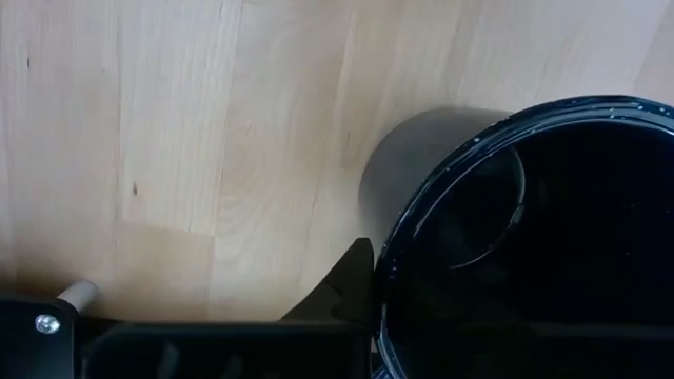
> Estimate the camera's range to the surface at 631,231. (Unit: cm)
Looks like 12.2 centimetres.
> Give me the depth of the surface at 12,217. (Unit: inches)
About 6.6 inches from the camera.
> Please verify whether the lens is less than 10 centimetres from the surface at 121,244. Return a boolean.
false
